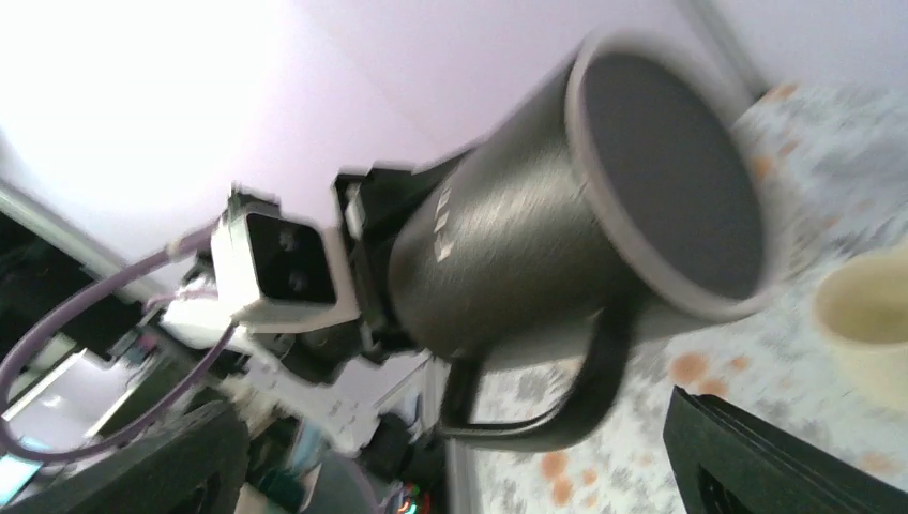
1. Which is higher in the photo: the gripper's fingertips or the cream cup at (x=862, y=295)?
the cream cup at (x=862, y=295)
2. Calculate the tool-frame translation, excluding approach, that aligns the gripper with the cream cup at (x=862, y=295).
12.5 in to the right, 4.3 in down
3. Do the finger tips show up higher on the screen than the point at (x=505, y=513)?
yes
